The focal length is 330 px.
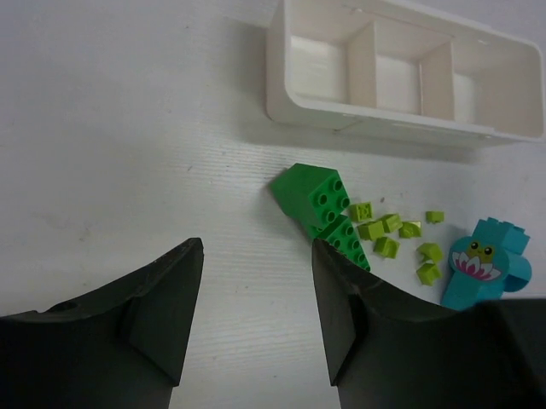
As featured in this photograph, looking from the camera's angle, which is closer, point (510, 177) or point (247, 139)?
point (247, 139)

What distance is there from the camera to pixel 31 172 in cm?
21.3

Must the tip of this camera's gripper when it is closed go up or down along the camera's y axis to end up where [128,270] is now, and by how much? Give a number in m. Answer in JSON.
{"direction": "down", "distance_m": 0.027}

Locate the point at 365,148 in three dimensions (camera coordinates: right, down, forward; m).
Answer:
(0.085, -0.057, 0.312)

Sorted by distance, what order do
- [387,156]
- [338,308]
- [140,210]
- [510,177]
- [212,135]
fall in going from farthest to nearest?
[510,177], [387,156], [212,135], [140,210], [338,308]

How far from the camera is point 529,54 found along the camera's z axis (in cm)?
32.6

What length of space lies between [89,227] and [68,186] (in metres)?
0.031

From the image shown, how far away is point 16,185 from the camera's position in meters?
0.210

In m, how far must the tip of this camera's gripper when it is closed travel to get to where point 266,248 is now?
0.122

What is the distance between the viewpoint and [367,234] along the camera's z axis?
29.4 centimetres

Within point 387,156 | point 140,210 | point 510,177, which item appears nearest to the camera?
point 140,210

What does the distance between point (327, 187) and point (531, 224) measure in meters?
0.323

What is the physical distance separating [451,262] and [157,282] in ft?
1.079

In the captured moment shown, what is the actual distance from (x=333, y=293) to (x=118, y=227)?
18.0cm

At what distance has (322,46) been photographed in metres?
0.295

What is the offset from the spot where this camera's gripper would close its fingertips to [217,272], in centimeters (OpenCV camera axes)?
(-3.8, 3.2, 10.6)

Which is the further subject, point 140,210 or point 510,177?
point 510,177

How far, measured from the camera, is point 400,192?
32.5 centimetres

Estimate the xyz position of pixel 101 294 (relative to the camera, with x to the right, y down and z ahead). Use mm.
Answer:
(-44, 22, 85)

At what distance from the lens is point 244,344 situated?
0.853ft

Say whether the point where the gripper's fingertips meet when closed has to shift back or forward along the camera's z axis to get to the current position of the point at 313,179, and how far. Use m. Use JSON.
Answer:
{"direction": "forward", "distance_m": 0.091}

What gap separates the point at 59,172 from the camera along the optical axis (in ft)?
0.718

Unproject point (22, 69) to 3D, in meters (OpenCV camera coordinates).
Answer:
(-0.164, -0.091, 0.214)

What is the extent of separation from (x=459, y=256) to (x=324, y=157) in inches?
6.86

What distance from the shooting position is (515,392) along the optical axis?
0.106 ft

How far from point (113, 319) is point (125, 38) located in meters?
0.237

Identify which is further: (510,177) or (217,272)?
(510,177)
